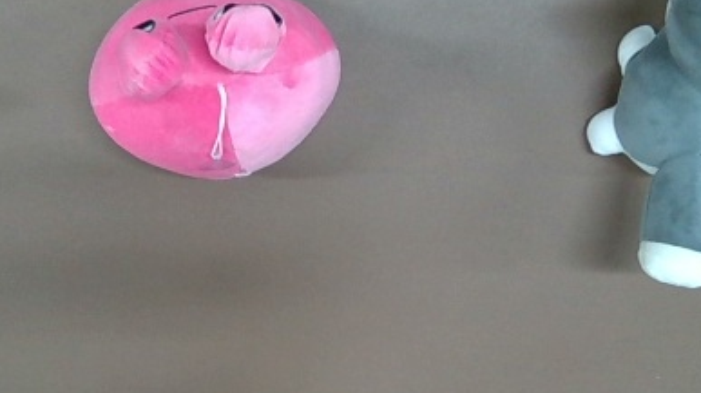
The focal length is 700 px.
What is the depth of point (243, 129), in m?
0.49
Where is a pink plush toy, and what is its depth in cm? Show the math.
Pixel: (214, 76)
Opposite edges: (102, 41), (320, 114)
Size in pixels = sqrt((320 - 102)**2 + (114 - 41)**2) = 230 px
Actual size ~ 16.4 cm
Depth = focal length * actual size / size in pixels = 700 * 16.4 / 230 = 49.9 cm
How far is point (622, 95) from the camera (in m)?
0.57
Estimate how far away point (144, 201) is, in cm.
64.1
